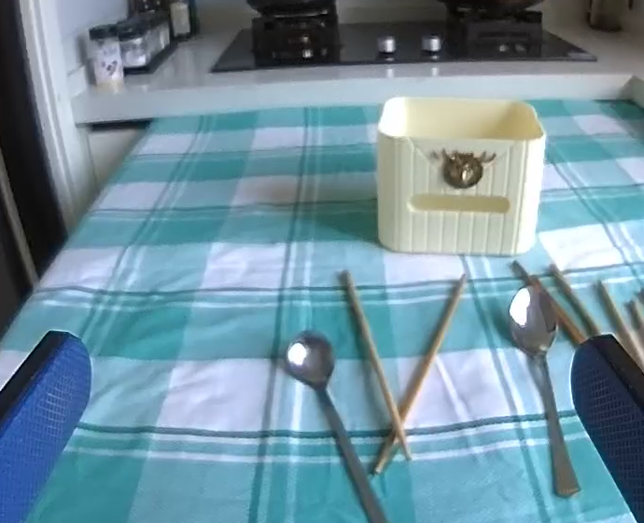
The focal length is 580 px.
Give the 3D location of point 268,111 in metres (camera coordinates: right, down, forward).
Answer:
(-0.089, -0.246, 0.926)

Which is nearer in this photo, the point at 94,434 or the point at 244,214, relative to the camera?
the point at 94,434

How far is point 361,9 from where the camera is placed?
1.396 metres

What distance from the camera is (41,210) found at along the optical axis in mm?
985

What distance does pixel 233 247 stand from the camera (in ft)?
1.987

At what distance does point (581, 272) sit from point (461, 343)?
6.44 inches

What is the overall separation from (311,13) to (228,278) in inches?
30.61

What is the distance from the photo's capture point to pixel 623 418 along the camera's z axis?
92mm

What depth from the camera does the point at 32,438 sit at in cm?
9.0

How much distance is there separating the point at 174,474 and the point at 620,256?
466 mm

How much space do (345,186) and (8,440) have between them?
647 millimetres

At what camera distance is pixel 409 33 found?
122.4cm

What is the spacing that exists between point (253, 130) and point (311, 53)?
11.82 inches

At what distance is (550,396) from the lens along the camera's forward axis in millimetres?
398

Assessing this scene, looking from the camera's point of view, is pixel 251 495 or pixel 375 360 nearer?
pixel 251 495

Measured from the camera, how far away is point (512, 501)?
329mm

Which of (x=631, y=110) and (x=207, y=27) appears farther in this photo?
(x=207, y=27)

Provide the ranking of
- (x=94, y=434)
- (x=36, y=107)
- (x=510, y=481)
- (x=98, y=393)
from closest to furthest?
(x=510, y=481)
(x=94, y=434)
(x=98, y=393)
(x=36, y=107)

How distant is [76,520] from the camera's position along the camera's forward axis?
32.5cm

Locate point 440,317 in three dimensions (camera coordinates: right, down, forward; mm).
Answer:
(102, 50, 492)

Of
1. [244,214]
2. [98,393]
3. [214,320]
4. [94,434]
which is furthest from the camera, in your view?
[244,214]

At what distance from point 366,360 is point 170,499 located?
18.9cm

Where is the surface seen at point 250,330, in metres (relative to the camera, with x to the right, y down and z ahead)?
(-0.061, 0.060, 0.493)
